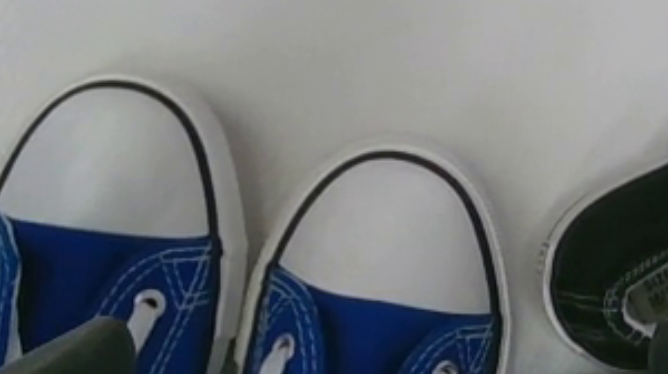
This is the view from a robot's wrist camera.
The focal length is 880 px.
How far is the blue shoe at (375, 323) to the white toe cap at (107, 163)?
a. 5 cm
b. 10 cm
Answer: b.
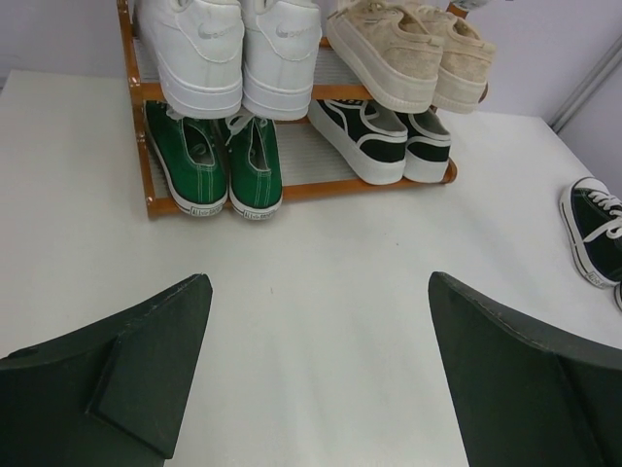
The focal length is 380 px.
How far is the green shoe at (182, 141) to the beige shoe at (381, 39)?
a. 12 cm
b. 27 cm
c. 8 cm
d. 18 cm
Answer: b.
